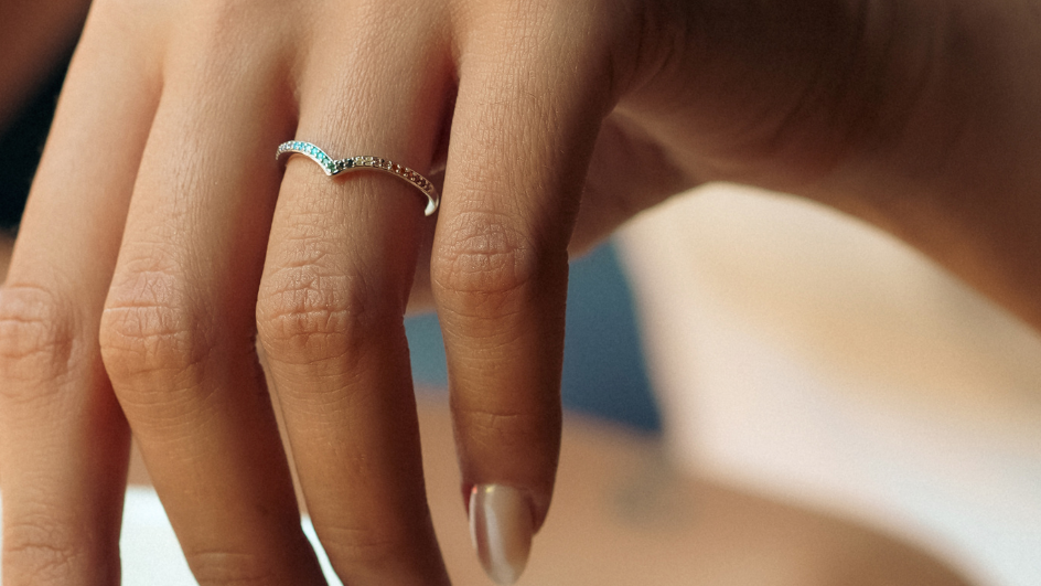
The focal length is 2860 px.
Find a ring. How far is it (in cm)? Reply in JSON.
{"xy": [362, 164], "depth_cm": 31.3}
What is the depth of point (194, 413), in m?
0.310
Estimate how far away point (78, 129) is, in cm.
34.2
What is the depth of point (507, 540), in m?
0.312
